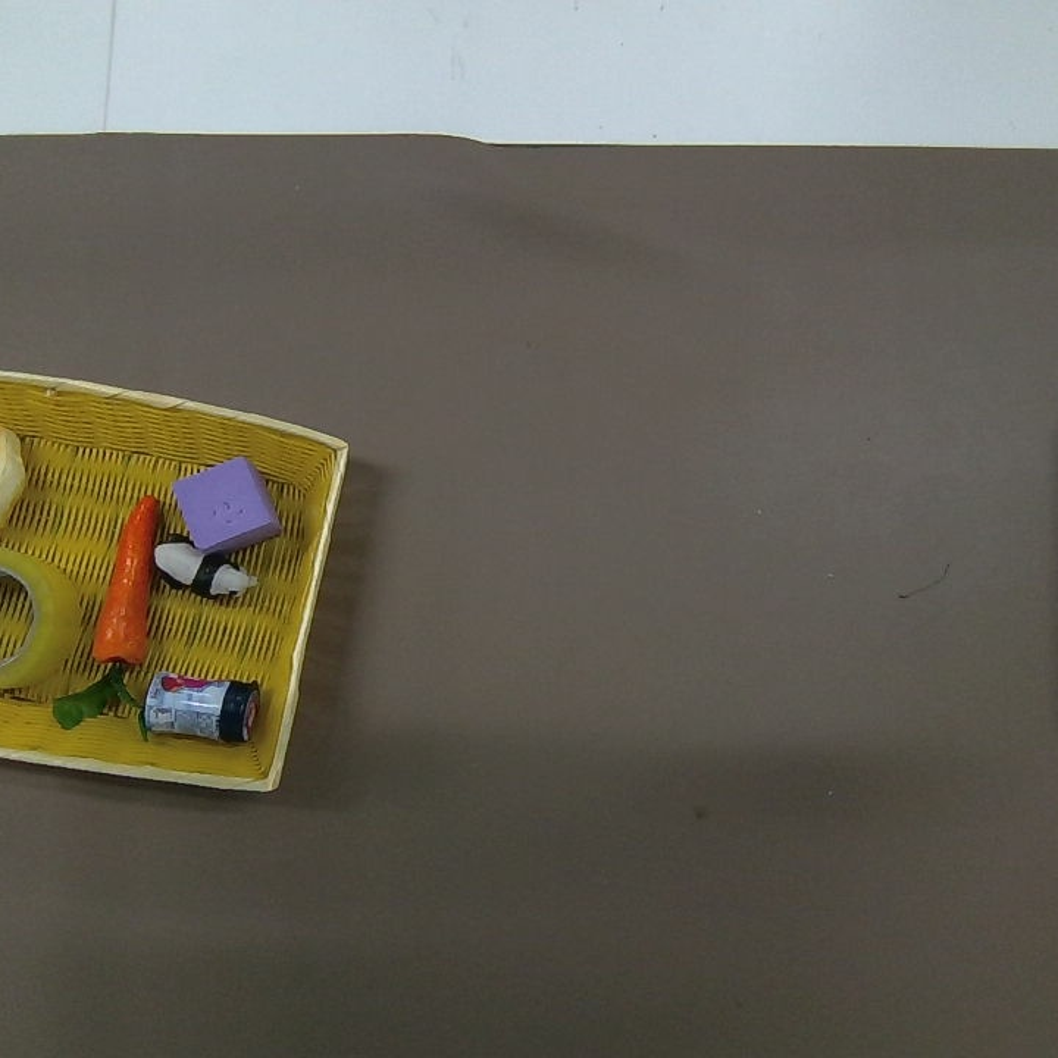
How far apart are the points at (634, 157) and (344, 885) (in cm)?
69.3
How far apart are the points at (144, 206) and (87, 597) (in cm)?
36.1
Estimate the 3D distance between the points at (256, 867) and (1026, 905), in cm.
64.6
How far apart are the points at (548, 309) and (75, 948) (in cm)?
66.9
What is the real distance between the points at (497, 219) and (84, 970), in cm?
72.5
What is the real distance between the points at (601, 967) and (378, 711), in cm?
28.0
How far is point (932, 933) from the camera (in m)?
0.837
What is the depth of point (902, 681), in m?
0.865
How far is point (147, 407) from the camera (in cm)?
83.4
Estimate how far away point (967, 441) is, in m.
0.895
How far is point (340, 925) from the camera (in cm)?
83.3
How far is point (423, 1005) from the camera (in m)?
0.822
